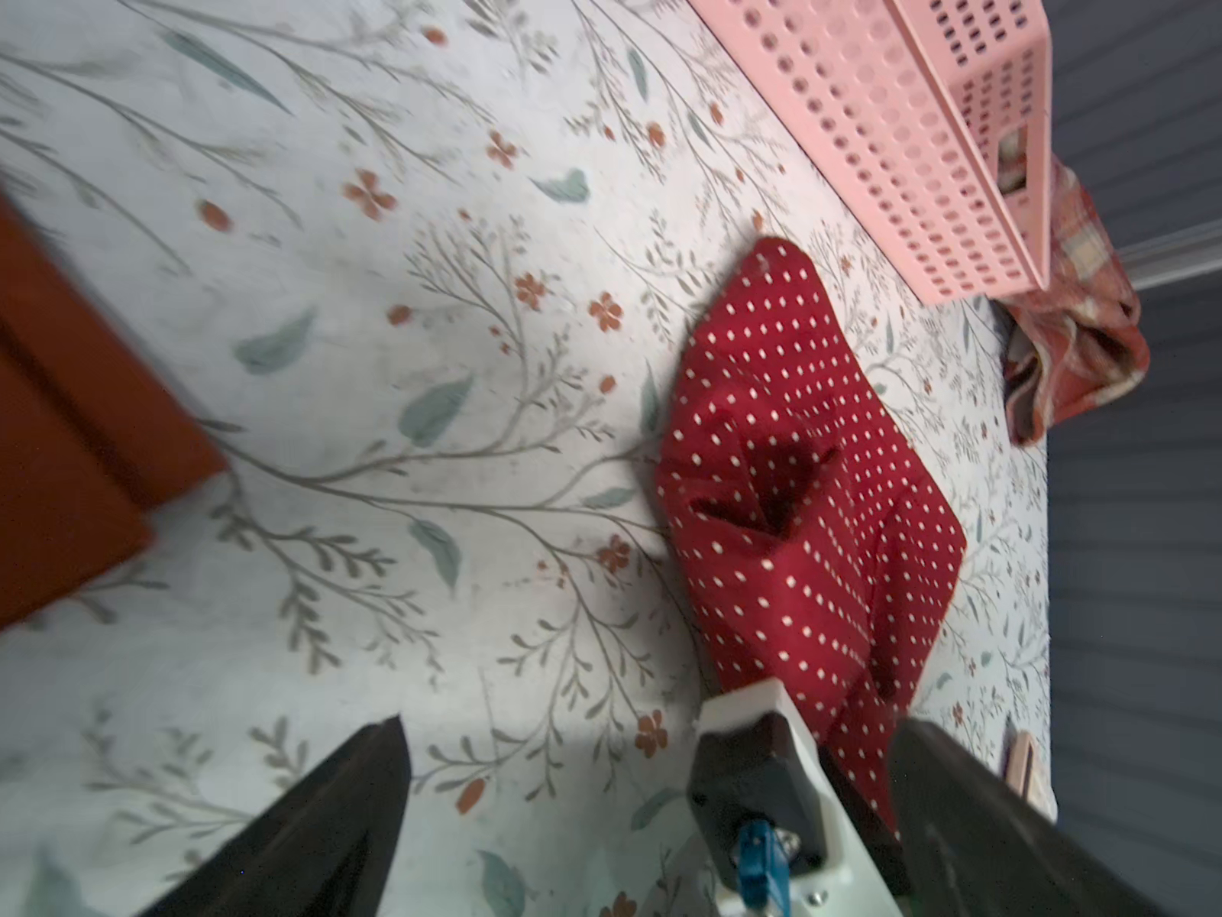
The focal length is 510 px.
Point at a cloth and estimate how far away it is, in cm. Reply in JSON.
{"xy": [1078, 358], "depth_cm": 57.5}
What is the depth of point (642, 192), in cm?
23.8
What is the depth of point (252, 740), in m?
0.134
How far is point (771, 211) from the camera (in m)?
0.304
